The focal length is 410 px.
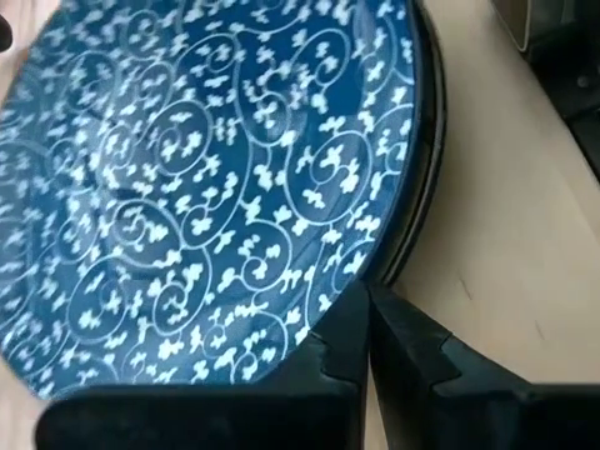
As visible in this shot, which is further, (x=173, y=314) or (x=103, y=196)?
(x=103, y=196)

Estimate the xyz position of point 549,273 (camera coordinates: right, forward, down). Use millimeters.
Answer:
(72, 111, 14)

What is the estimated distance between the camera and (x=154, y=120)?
0.18 m

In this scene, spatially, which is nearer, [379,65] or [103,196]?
[379,65]

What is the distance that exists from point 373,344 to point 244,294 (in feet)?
0.18

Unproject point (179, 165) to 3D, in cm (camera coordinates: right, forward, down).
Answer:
(-4.8, 16.7, -2.4)

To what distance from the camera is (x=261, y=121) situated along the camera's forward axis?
15.1 cm

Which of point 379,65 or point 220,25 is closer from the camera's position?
point 379,65

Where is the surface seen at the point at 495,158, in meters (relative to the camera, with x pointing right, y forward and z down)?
(0.064, 0.128, -0.022)

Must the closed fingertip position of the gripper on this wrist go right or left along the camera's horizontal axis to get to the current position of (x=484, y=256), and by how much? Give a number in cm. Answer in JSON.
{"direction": "right", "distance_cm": 3.9}

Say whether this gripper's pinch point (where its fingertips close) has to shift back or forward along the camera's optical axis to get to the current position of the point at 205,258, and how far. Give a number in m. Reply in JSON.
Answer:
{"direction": "forward", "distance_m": 0.038}

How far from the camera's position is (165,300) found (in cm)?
14.8

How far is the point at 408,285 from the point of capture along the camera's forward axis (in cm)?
13.2

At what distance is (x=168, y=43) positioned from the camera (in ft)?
0.59

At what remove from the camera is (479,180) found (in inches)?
5.07

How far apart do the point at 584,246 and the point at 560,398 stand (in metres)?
0.10

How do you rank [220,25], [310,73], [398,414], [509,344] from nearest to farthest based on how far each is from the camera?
[398,414] → [509,344] → [310,73] → [220,25]

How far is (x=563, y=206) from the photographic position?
0.11 m

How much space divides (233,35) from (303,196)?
7.9 centimetres

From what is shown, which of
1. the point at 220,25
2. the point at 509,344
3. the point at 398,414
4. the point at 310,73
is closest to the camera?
the point at 398,414

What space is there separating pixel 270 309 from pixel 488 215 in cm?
7.4

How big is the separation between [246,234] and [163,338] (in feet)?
0.15

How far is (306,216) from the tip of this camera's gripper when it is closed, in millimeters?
34

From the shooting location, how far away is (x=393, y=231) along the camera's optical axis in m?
0.11

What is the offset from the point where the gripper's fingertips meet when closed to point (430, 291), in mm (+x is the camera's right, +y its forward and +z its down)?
(24, 19, 1)

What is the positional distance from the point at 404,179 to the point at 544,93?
0.204 feet

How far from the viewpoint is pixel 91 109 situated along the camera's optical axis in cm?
19.6
